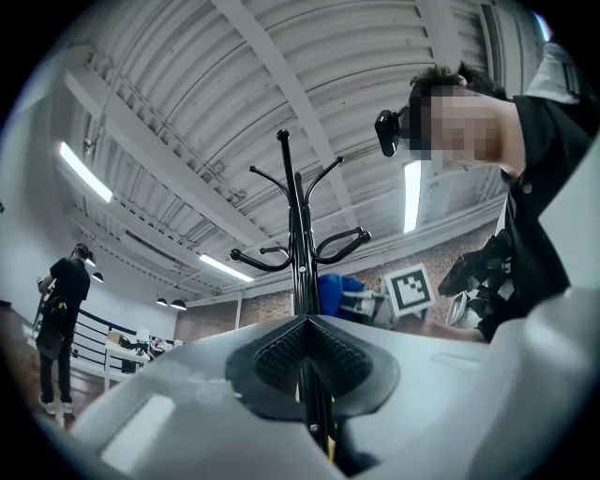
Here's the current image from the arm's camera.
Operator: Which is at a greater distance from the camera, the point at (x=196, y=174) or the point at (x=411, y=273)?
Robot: It would be the point at (x=196, y=174).
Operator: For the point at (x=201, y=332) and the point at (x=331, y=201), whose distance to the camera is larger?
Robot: I'd go with the point at (x=201, y=332).
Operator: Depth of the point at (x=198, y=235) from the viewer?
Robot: I'd say 2.45 m.
